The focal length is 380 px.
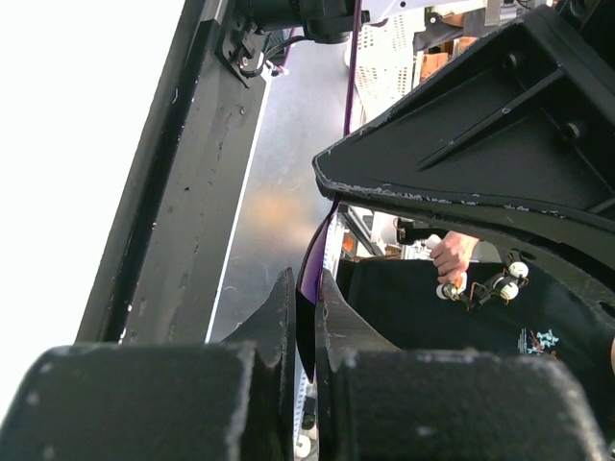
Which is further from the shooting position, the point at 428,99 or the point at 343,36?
the point at 343,36

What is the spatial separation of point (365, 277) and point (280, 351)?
854 mm

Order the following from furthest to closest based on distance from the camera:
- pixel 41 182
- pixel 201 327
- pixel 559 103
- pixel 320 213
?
pixel 320 213 → pixel 201 327 → pixel 41 182 → pixel 559 103

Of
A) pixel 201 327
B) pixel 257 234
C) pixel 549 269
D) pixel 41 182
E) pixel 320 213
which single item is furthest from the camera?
pixel 320 213

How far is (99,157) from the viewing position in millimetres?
292

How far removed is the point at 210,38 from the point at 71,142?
0.203 m

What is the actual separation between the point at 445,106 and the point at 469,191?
33 mm

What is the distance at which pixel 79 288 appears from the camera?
28.6 cm

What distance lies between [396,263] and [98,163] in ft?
2.370

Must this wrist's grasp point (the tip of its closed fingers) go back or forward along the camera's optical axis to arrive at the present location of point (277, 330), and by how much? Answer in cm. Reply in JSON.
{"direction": "back", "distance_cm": 6.3}

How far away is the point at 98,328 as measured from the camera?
11.99 inches

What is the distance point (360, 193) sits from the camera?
0.425 ft

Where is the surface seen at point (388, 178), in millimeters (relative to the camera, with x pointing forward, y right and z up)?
(127, 26, 19)

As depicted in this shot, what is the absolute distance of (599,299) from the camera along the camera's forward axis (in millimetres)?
126

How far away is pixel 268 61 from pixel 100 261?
0.347m

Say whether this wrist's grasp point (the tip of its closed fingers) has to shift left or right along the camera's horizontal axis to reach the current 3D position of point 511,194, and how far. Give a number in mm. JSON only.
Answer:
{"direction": "right", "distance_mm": 65}

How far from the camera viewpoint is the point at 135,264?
0.334m

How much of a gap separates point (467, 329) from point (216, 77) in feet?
2.234

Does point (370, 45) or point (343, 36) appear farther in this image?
point (370, 45)

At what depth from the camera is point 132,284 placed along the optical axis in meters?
0.332

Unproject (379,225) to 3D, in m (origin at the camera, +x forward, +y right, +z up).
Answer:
(1.154, 0.210, 0.026)

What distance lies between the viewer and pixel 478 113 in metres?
0.126

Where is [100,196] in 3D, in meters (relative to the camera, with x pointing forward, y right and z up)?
(0.295, -0.167, 0.029)

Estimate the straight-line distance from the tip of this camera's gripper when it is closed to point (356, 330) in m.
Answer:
0.064

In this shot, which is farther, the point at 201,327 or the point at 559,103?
the point at 201,327

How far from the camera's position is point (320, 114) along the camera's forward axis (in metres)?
0.707

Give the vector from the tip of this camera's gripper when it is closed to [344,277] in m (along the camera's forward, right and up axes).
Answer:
(0.781, 0.085, -0.090)
